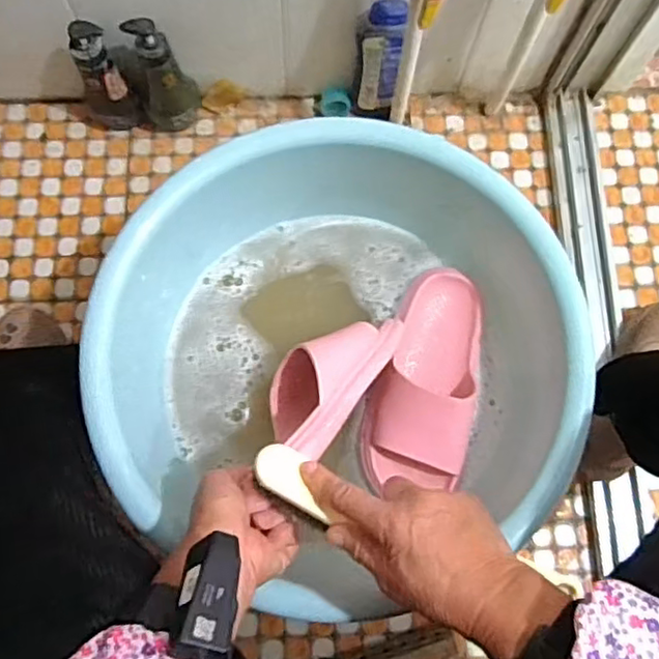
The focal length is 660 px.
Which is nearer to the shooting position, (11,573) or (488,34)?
(11,573)

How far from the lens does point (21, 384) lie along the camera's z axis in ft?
1.47

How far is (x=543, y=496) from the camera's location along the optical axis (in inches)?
21.62

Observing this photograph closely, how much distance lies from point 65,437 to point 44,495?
0.05 meters

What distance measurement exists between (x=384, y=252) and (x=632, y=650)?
0.48 metres

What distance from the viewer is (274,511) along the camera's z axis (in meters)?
0.51

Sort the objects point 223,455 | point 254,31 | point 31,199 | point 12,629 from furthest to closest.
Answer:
point 31,199
point 254,31
point 223,455
point 12,629

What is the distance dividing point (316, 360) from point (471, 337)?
190 mm

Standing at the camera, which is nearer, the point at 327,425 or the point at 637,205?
the point at 327,425

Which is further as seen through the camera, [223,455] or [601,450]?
[601,450]

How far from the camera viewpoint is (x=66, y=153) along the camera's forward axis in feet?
3.12

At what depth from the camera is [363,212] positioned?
2.434 ft

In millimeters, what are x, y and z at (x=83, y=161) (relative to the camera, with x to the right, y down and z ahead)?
(-352, -241, 946)

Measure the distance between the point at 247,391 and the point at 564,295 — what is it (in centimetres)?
32.7

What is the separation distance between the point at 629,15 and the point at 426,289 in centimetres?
43.0

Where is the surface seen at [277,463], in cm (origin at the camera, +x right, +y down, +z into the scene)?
(-3.8, 9.8, 48.3)

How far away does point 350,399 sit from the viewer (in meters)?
0.58

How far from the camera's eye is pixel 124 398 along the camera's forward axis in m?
0.59

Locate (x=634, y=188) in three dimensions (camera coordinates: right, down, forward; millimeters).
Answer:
(434, -201, 942)

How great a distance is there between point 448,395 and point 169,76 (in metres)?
0.54

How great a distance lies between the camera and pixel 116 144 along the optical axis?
37.63 inches

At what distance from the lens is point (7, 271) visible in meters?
0.91

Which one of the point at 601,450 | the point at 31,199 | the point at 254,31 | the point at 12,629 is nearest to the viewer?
the point at 12,629
